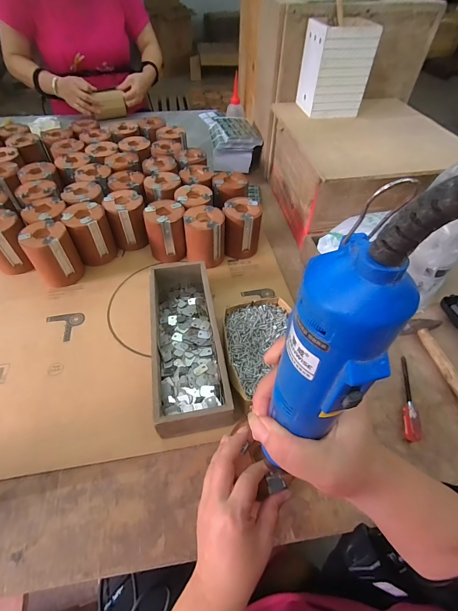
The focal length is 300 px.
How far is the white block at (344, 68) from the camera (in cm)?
62.7
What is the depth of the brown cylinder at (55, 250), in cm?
57.5
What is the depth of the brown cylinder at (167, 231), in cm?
62.6
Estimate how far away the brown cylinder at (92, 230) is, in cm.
61.4
